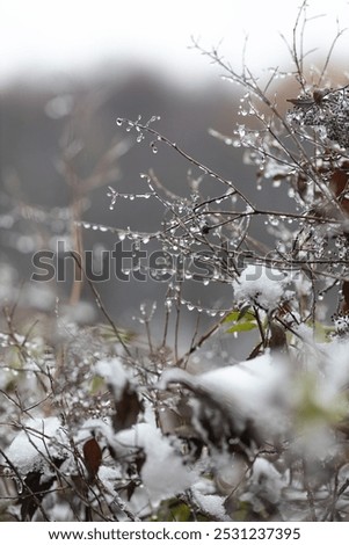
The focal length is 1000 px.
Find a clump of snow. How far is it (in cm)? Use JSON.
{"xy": [244, 390], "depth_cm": 69.6}
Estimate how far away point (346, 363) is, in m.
0.750
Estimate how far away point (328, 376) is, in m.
0.741
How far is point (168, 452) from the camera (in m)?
0.739
